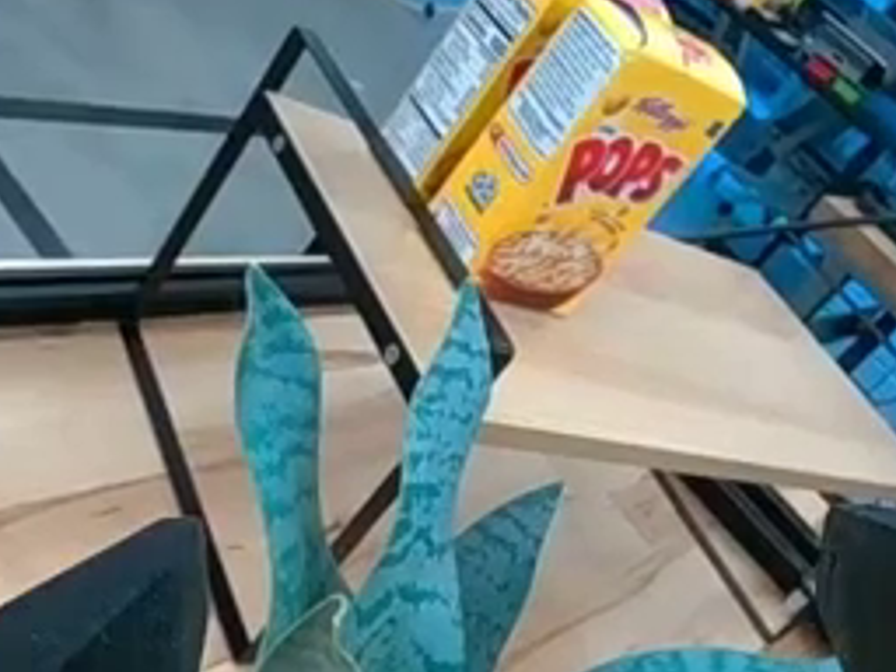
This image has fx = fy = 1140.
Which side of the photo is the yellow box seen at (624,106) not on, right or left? left
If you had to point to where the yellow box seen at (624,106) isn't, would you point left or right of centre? left
